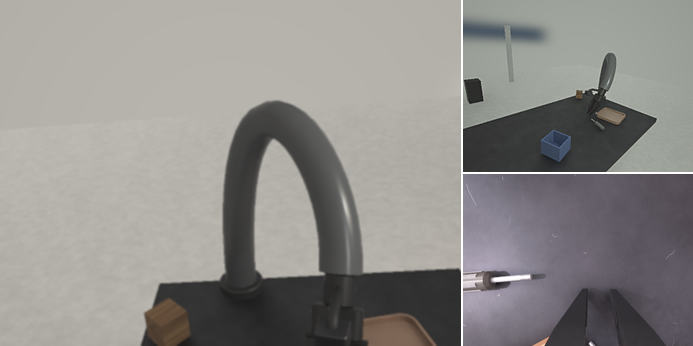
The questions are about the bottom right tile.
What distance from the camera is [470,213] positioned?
167 mm

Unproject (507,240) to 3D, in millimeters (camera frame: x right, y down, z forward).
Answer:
(-74, -20, 159)

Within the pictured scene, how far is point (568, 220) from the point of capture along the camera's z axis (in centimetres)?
15.4

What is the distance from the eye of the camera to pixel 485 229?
0.163 meters

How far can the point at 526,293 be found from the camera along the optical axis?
0.494 ft

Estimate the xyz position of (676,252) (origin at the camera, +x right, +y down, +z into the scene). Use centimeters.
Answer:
(9.8, -0.7, 13.7)

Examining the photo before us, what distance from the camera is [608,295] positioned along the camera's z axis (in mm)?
140

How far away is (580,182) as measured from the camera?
157mm

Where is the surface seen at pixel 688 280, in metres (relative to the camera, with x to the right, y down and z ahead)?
(0.109, 0.021, 0.133)

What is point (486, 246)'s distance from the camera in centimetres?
16.1

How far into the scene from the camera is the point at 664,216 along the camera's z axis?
0.142m

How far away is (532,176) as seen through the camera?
0.537 feet
